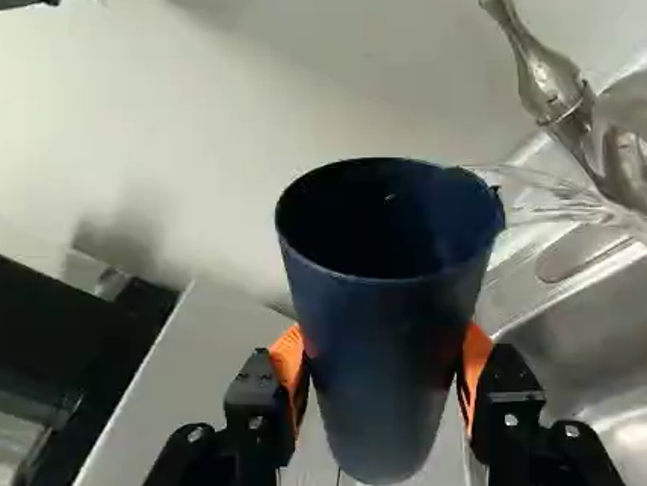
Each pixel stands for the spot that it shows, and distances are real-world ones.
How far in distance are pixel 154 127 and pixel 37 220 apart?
0.306m

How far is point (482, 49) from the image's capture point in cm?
36.8

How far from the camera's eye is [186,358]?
48.7cm

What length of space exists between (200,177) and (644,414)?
0.659 meters

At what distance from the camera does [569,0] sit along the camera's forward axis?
32.8 cm

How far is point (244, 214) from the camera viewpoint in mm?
566

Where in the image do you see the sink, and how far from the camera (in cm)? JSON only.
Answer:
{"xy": [606, 338], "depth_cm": 36.8}

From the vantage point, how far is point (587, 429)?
10.5 cm

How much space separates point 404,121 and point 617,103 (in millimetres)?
272

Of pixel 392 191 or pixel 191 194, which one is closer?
pixel 392 191

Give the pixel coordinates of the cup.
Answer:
[387, 315]

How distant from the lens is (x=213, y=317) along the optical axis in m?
0.541

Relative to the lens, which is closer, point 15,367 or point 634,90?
point 634,90

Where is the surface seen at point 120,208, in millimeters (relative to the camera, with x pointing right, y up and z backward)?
(-304, 50, -605)

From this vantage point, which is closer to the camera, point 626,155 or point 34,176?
point 626,155

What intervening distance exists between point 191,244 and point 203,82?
0.265m

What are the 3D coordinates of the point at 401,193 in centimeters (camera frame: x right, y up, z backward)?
(3.0, 1.9, -13.9)

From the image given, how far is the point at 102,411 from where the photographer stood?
43.4cm

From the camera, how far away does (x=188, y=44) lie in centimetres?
43.4
